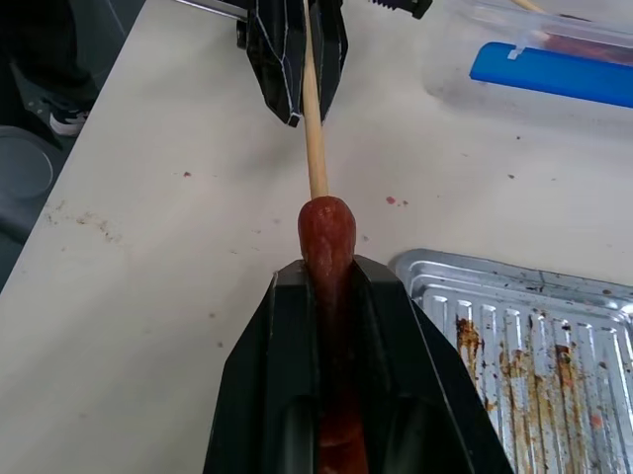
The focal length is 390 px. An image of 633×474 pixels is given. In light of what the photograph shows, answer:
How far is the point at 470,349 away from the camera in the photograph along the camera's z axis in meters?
0.17

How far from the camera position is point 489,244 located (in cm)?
19.7

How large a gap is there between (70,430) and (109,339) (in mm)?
35

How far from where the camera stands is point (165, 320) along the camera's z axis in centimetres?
16.7

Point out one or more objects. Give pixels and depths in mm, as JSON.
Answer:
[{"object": "small reddish-brown sausage", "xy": [326, 238], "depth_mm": 86}, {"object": "wooden skewer", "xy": [314, 118], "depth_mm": 118}]

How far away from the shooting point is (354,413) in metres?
0.08

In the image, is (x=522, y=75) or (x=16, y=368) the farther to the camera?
(x=522, y=75)

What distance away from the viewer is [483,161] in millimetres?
222

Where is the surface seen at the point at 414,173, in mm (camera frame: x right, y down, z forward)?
(57, -35, 214)

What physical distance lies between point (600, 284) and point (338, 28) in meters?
0.17

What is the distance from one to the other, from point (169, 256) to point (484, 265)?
0.15m

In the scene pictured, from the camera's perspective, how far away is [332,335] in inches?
3.26

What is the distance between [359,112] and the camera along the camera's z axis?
0.23 m

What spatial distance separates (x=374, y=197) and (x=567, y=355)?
11.4 centimetres

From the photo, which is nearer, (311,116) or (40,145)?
(311,116)

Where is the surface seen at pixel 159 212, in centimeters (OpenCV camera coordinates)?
(-7.5, -1.2, 19.2)

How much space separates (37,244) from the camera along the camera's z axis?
0.18 metres
